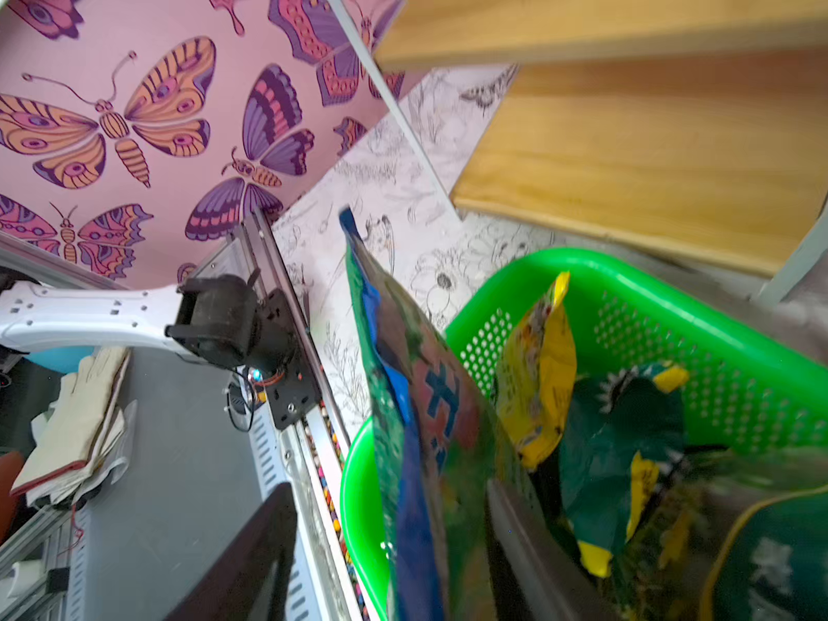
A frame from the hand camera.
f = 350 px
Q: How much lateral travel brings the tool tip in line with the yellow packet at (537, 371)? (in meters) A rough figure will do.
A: 0.08 m to the right to line up with the yellow packet at (537, 371).
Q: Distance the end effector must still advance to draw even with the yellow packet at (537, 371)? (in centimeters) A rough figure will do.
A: Approx. 11 cm.
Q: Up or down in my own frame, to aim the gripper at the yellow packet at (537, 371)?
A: In gripper coordinates, the vertical direction toward the yellow packet at (537, 371) is down.
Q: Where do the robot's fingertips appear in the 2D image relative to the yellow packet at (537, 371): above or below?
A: In the 2D image, the robot's fingertips are below the yellow packet at (537, 371).
